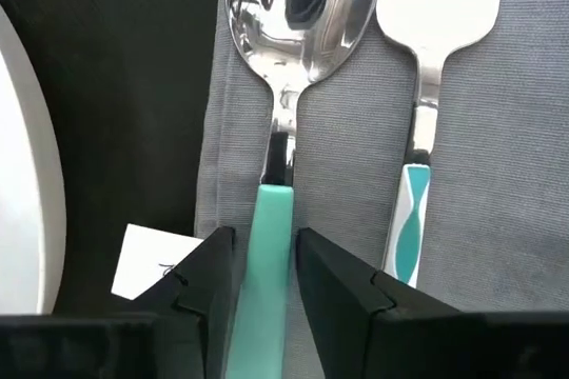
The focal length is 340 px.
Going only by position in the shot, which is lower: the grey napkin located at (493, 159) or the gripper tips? The gripper tips.
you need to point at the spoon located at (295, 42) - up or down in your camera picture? Up.
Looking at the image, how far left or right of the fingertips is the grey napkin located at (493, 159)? Right 0.058 m.
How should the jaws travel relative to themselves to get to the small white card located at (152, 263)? Left 0.040 m, down 0.008 m, forward 0.004 m.
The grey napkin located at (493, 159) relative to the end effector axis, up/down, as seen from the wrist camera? Up 0.031 m.
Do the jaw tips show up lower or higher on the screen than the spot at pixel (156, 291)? Higher.
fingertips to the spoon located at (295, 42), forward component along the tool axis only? Approximately 0.008 m.
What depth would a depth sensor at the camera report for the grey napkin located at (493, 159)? Approximately 0.091 m.
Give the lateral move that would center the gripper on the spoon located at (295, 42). Right 0.005 m.
